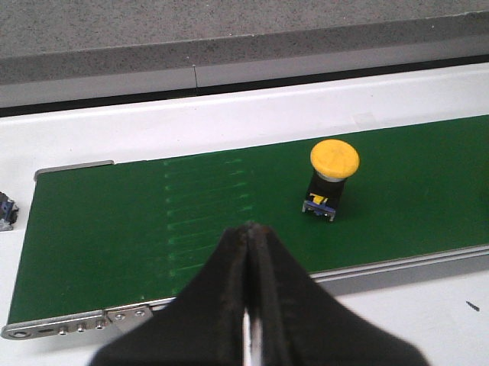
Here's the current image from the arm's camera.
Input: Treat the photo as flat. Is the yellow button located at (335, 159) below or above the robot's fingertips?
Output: above
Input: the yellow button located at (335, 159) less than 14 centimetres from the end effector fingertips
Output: no
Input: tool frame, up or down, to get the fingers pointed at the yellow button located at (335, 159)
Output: down
